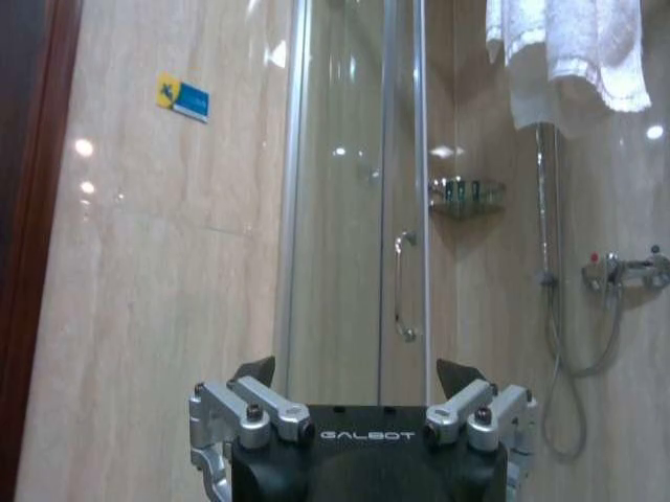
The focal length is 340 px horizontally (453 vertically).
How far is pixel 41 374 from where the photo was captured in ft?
2.212

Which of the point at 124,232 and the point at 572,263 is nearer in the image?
the point at 124,232

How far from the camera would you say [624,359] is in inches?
40.58

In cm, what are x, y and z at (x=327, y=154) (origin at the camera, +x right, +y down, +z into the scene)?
(-3.1, -23.1, 104.6)

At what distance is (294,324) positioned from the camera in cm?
96.2

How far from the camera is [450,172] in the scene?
5.056 feet

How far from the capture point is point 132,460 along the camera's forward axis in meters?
0.751

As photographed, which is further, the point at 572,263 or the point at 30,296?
the point at 572,263

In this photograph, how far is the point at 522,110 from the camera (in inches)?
22.76

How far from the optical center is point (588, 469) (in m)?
1.056

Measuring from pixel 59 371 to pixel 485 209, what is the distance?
4.624ft

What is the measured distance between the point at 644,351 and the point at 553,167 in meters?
0.527

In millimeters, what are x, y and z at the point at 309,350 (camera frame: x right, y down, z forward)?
(-76, 195, 935)

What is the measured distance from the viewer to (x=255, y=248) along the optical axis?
0.955 metres

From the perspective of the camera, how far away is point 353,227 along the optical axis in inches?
32.24

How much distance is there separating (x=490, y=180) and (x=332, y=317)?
2.993 feet

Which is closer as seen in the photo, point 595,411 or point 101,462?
point 101,462

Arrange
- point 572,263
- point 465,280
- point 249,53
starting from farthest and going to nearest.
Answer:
point 465,280 → point 572,263 → point 249,53

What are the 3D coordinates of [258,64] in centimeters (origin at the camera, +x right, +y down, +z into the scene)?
(-23.2, -42.0, 100.6)

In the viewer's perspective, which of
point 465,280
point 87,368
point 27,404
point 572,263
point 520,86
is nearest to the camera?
point 520,86

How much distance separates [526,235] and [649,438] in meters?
0.575

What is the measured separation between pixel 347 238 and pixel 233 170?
1.155ft

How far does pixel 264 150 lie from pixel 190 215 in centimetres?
25.9
